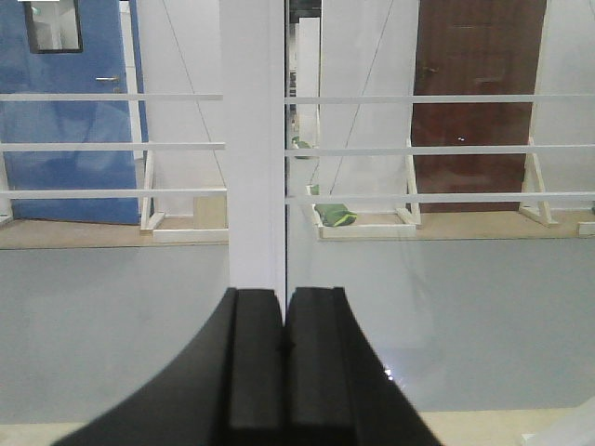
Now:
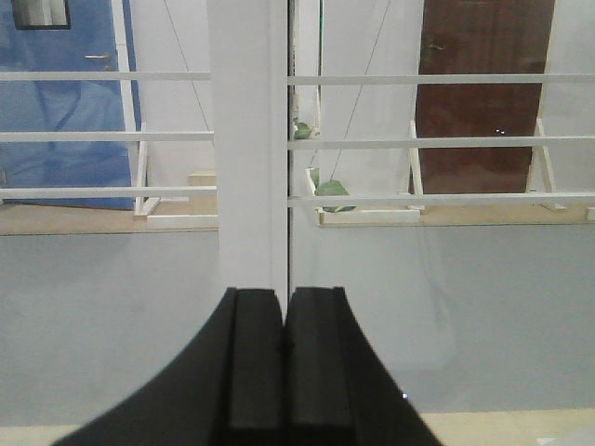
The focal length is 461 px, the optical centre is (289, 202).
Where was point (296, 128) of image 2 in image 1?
[296, 146]
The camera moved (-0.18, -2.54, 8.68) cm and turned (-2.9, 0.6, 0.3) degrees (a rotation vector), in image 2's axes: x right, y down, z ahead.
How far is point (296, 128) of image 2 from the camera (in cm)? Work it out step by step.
Same point in image 1: (296, 146)
Lens distortion: small
With the camera's turn undone = (296, 146) rotated by (2.9, -0.6, -0.3) degrees = (291, 122)
Shift in y = 122 - 128 = -6 px, too small to triangulate
Depth: about 52.3 cm
